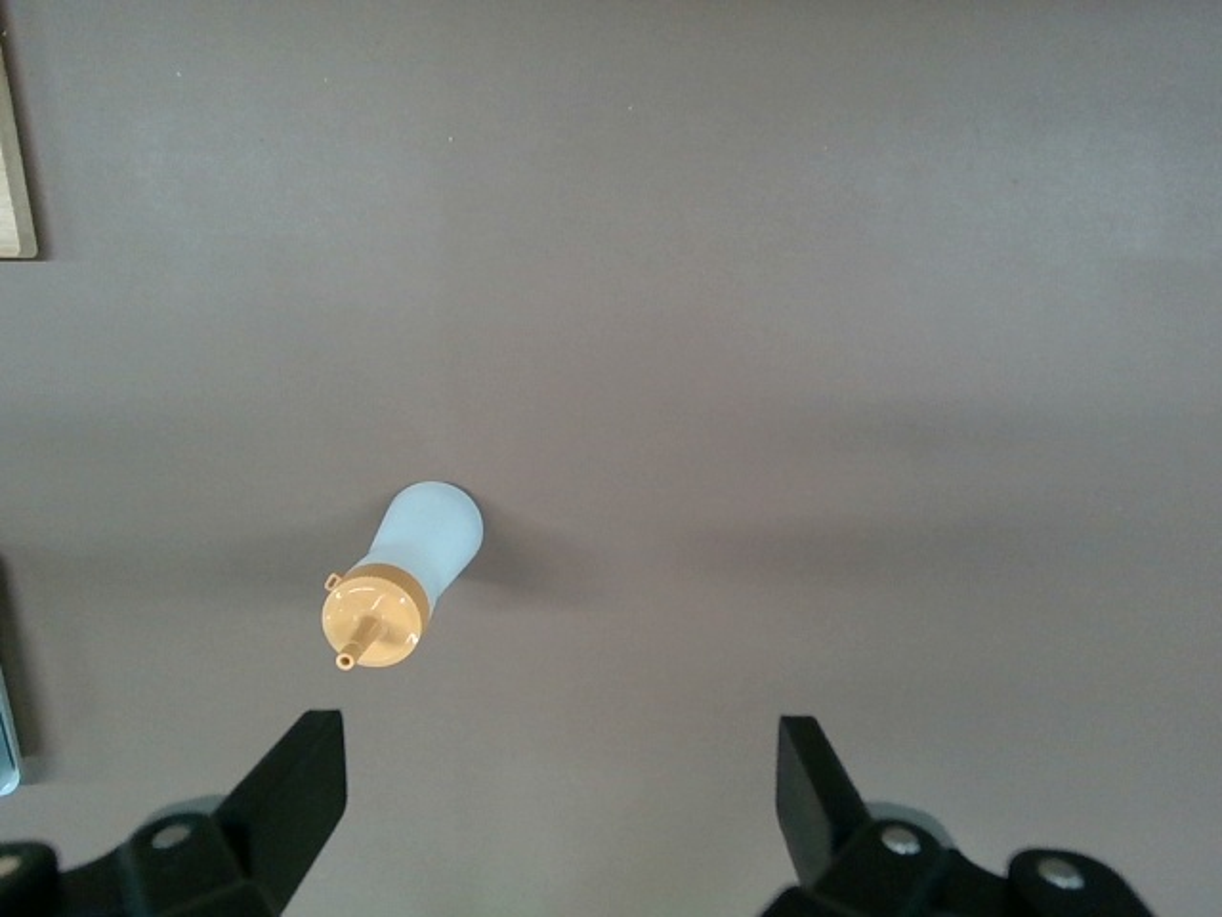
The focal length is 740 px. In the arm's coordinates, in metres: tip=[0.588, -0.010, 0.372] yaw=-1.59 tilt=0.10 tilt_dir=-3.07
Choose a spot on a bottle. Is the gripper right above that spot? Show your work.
Bottle: pixel (379, 606)
Where the gripper would land: (590, 432)
Offset right in the picture ≈ -0.109 m
Offset up in the picture ≈ -0.062 m
Picture right, in the arm's axes = (cos(yaw), sin(yaw)) = (cos(-1.59), sin(-1.59)) = (-0.019, -1.000)
Picture up, in the arm's axes = (-sin(yaw), cos(yaw)) = (1.000, -0.019)
Move = offset right × picture right + offset up × picture up = -0.109 × (-0.019, -1.000) + (-0.062) × (1.000, -0.019) = (-0.060, 0.110) m
Target = tip + move = (0.588, -0.010) + (-0.060, 0.110) = (0.528, 0.100) m
Length of the move = √((-0.060)² + 0.110²) = 0.125 m
Lined up (within 0.02 m)? 0.125 ≥ 0.02, so no
